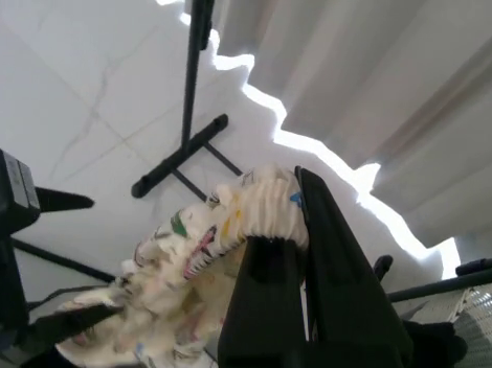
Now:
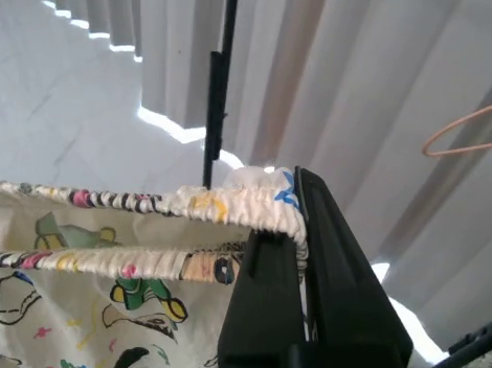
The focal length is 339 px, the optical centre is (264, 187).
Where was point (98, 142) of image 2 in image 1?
[37, 15]
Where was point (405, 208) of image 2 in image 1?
[416, 113]
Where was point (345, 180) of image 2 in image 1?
[351, 76]
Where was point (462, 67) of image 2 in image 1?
out of view
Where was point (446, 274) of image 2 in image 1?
[445, 182]
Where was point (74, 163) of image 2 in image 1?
[11, 44]
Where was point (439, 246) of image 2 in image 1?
[444, 155]
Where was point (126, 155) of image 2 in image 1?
[77, 33]
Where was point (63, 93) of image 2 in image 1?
out of view
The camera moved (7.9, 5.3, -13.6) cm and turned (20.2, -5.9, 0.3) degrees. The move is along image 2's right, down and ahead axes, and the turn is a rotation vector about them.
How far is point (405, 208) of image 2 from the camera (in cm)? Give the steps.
Match in image 1: (416, 113)
Lens distortion: small
With the camera's turn undone = (416, 113) rotated by (-20.2, 5.9, -0.3) degrees = (458, 232)
Shift in x = 458 - 405 = 53 px
Pixels from centre = 458 - 264 = 194 px
Depth = (focal length * move right - pixels from centre * move ahead) / shift = (339 * 7.9 - 194 * (-13.6)) / 53 = (2678.1 - (-2638.4)) / 53 = 5316.5 / 53 = 100.3 cm
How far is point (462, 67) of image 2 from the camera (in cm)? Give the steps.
Match in image 1: out of view, so can't triangulate
Depth ≈ 77.6 cm
